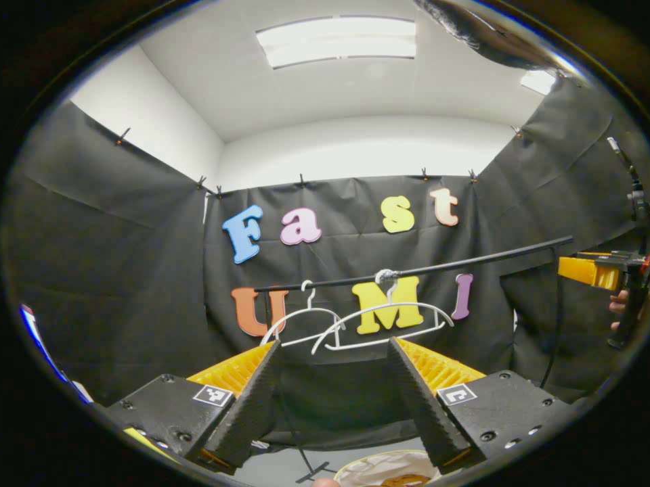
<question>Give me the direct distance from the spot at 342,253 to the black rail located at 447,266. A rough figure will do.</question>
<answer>About 682 mm apart.</answer>
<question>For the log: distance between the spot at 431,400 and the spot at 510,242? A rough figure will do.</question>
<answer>My estimate is 1216 mm.</answer>
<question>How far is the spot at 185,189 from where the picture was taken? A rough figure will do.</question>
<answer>1088 mm from the camera.</answer>
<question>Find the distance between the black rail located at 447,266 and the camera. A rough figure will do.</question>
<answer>I'd say 401 mm.</answer>
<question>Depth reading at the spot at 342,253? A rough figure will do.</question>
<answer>The spot at 342,253 sits about 1061 mm away.</answer>
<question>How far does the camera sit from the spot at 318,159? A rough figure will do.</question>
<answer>That's 1853 mm.</answer>
